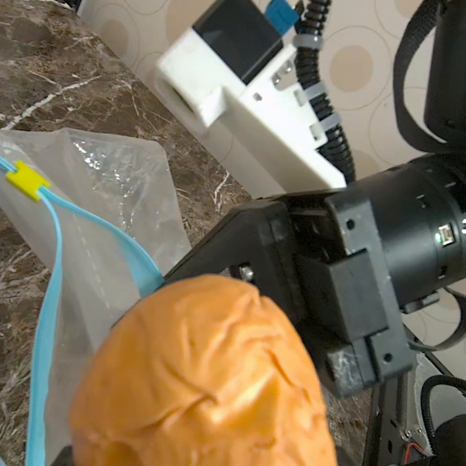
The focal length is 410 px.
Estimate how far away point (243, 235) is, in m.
0.160
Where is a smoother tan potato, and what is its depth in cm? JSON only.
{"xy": [205, 456], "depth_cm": 6.7}
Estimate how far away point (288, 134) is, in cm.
15.9
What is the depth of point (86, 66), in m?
0.569
